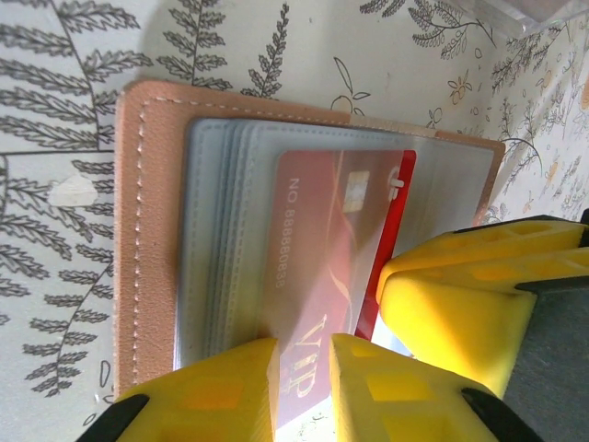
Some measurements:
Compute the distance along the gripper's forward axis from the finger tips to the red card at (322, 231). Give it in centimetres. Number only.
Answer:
1.2
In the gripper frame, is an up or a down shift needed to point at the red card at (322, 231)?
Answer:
up
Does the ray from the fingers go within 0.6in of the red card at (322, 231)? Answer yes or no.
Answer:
no
